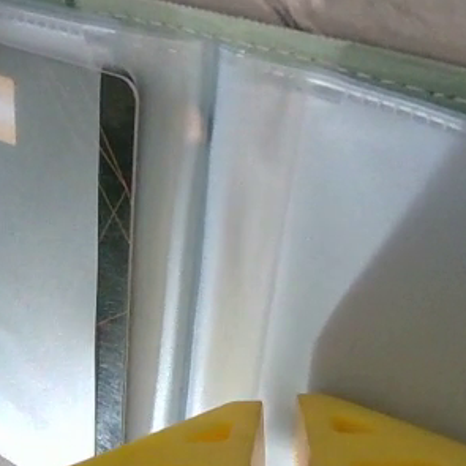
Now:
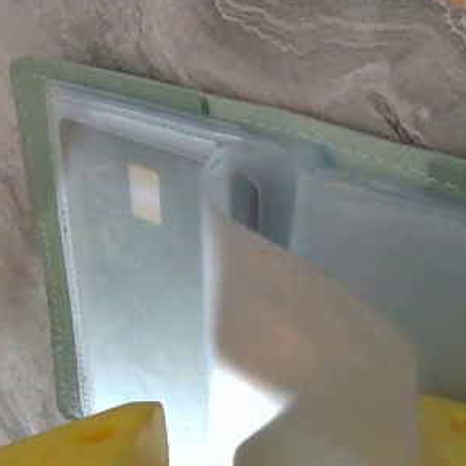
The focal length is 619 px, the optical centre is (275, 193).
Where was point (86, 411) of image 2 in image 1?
out of view
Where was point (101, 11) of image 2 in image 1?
out of view
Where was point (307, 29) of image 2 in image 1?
out of view
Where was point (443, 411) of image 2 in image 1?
moved
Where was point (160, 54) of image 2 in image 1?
out of view
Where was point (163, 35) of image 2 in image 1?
out of view
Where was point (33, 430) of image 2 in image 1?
out of view
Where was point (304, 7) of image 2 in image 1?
out of view
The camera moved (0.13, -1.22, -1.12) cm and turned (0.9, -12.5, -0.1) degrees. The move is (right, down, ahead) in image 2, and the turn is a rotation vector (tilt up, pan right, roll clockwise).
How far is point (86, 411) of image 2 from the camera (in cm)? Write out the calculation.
Same point in image 1: out of view, so can't triangulate
Depth by eye ≈ 18.1 cm
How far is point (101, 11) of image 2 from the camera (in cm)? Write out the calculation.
Same point in image 1: out of view, so can't triangulate
Depth by eye ≈ 13.1 cm
